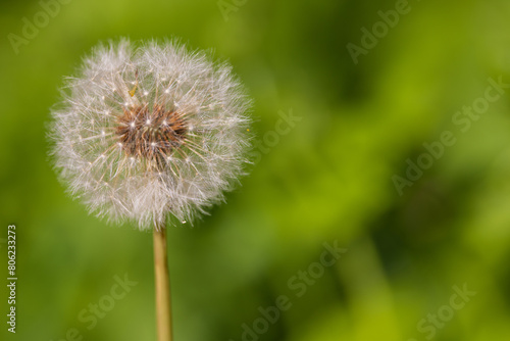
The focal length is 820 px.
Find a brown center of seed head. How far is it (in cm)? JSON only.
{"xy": [150, 132], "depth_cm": 18.5}
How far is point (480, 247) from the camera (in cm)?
25.1
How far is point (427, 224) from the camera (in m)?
0.257
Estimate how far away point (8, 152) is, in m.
0.267
